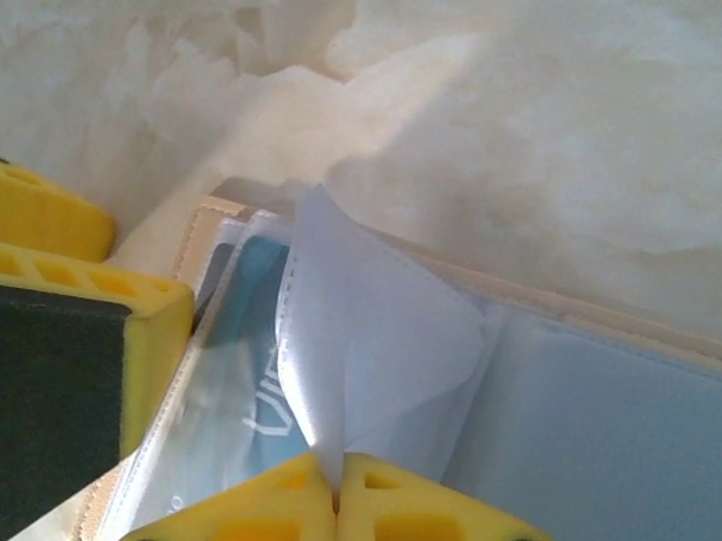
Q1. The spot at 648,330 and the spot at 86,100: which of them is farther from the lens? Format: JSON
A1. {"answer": "spot at 86,100"}

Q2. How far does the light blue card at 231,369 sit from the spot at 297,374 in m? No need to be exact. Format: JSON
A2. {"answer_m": 0.04}

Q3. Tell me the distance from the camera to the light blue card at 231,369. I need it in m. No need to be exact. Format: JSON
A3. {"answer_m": 0.14}

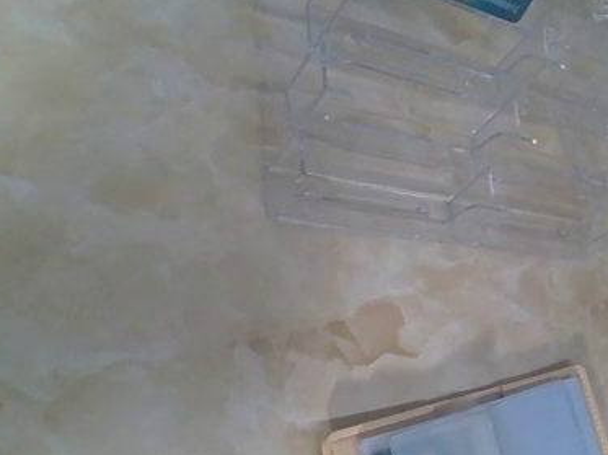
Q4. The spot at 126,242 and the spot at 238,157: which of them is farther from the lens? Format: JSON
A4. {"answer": "spot at 238,157"}

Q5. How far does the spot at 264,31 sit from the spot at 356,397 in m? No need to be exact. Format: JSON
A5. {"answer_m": 0.17}

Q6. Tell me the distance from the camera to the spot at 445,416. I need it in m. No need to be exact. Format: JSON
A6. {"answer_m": 0.27}

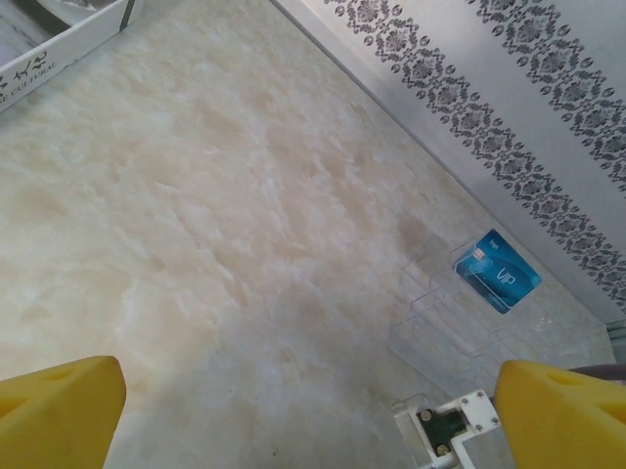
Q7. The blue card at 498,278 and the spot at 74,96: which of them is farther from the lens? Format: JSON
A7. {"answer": "blue card at 498,278"}

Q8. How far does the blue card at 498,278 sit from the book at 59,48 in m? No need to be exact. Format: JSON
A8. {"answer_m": 0.43}

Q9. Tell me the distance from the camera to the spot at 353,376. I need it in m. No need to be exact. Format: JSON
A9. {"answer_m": 0.34}

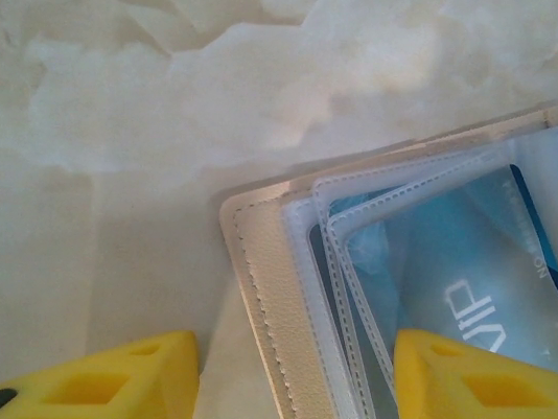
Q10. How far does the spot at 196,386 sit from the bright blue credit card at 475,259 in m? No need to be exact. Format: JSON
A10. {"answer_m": 0.08}

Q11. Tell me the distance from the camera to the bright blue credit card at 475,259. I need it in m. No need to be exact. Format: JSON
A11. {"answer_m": 0.11}

